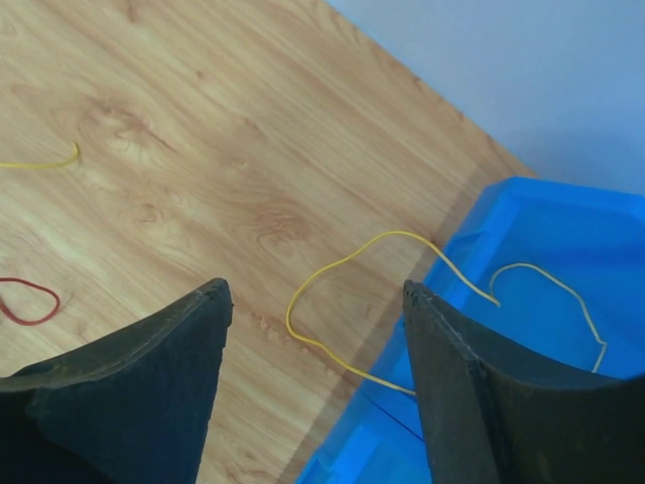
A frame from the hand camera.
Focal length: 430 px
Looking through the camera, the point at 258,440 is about 26.7 cm away.
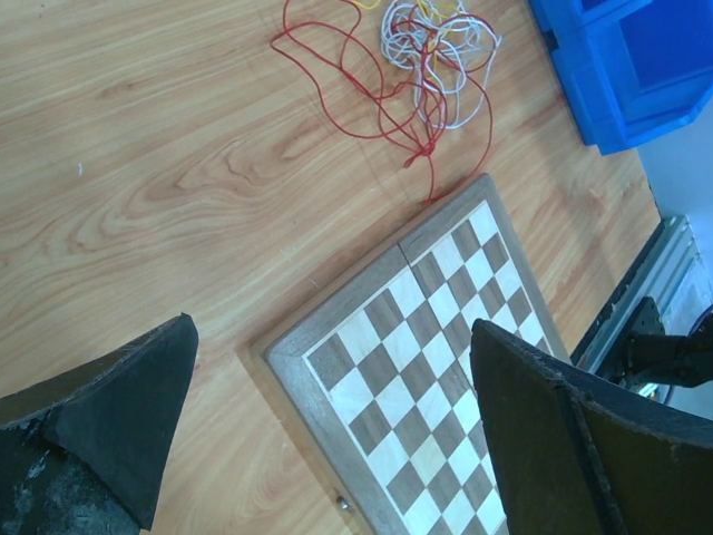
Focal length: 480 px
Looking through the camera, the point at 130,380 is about 9.9 cm away.
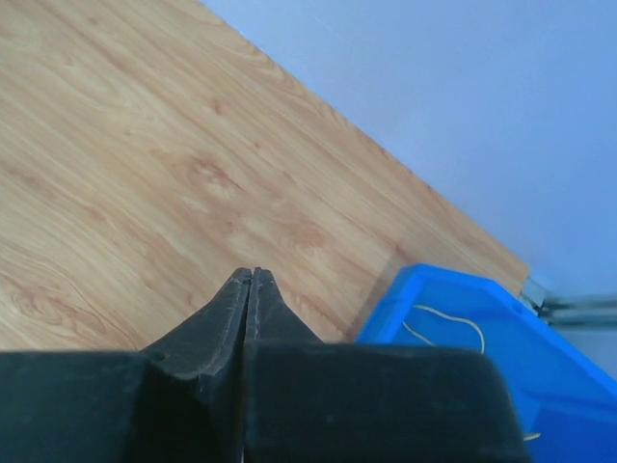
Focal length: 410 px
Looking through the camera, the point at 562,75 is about 31.6 cm away.
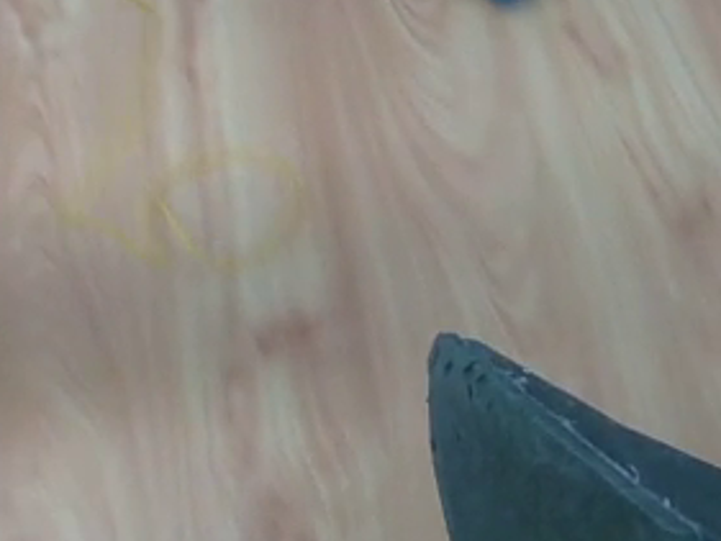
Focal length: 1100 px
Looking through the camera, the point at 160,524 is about 44.6 cm away.
